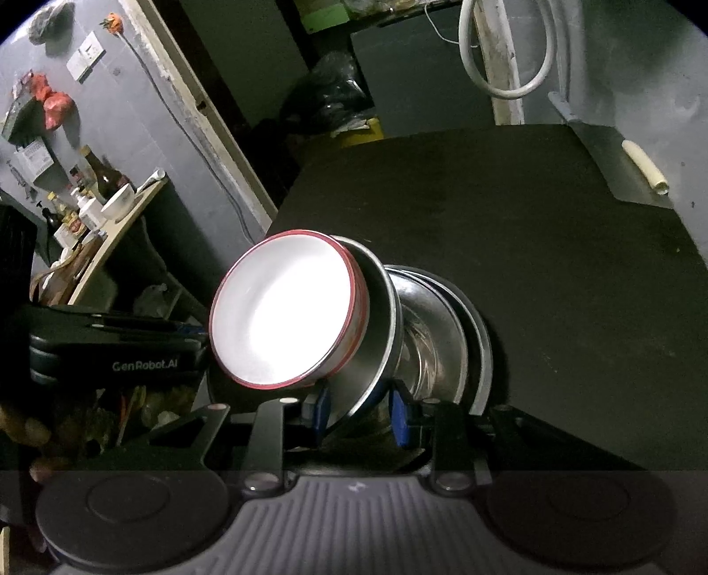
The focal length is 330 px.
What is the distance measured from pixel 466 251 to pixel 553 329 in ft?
0.346

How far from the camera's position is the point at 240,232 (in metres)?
1.032

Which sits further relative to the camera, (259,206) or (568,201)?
(259,206)

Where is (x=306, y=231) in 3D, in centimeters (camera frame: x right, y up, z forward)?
(-2.5, 3.5, 15.5)

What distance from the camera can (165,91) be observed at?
611mm

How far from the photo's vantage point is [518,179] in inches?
12.21

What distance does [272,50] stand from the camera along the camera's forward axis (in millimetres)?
1399

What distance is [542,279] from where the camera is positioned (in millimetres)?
232

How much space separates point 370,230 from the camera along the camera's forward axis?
0.335 meters

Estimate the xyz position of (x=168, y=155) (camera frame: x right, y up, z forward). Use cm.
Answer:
(-56.3, 44.4, 78.5)

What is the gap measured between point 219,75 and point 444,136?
0.730m

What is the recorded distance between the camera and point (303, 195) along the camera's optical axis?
42.8 cm

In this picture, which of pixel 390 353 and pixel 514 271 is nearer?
pixel 390 353

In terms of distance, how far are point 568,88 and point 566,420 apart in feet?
2.064

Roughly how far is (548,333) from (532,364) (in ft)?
0.090

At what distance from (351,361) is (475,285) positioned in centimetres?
15.6

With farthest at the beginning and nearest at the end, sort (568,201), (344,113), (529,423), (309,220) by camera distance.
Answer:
(344,113) → (309,220) → (568,201) → (529,423)

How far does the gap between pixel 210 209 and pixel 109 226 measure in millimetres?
349

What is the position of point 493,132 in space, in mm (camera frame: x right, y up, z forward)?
(188, 239, 383)

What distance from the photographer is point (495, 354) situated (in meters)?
0.213

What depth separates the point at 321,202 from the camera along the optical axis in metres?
0.400

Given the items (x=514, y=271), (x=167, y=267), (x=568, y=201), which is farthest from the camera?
(x=167, y=267)

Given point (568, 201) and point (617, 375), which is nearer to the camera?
point (617, 375)
